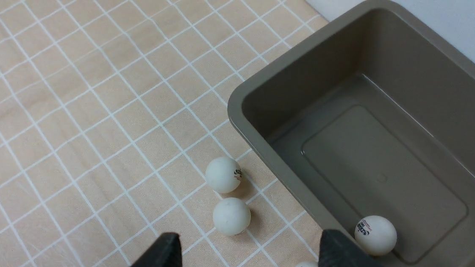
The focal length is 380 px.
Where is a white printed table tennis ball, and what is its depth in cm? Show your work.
Pixel: (376, 235)
Edges: (362, 218), (390, 251)
Span in pixels = √((390 - 362)² + (251 - 218)²) = 43 px
True span ≈ 4.2 cm
Depth = focal length × true span / span in pixels = 380 × 4.2 / 43 = 37.1 cm
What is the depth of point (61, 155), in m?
0.45
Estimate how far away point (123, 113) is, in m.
0.47
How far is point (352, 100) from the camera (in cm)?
47.4
